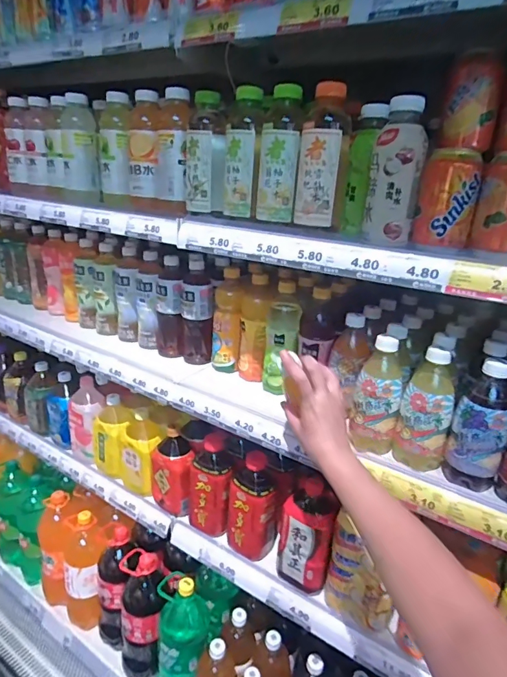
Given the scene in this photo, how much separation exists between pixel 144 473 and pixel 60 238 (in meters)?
0.60

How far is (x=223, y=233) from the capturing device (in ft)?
2.06

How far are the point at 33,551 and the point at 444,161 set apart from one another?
1.27 m

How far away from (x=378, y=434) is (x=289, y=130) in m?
0.44

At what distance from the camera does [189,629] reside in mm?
861

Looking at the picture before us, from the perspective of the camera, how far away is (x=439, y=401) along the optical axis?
544mm

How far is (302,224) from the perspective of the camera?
1.953 feet

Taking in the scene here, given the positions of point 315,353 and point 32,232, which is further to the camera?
point 32,232

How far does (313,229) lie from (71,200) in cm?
55.7

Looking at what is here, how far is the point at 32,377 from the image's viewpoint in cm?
110.8

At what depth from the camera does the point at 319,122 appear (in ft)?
1.77

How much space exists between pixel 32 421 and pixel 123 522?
36.3cm

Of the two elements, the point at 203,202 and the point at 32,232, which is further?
the point at 32,232

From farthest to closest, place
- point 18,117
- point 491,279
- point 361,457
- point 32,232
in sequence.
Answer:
point 32,232 → point 18,117 → point 361,457 → point 491,279

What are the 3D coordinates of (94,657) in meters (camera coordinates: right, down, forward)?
(-0.377, 0.758, 0.995)

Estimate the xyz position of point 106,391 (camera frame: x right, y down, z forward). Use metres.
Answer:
(-0.348, 0.126, 0.992)

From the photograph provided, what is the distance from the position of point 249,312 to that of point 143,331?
0.29m

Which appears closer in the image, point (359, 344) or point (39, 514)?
point (359, 344)

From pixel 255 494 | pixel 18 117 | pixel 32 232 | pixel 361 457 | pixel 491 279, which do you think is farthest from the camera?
pixel 32 232

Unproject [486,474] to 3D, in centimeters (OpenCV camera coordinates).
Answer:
(29.6, 17.2, 53.1)

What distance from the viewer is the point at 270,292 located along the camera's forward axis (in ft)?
2.49

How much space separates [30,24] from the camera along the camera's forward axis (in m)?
0.75

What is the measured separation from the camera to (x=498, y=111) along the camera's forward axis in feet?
1.60
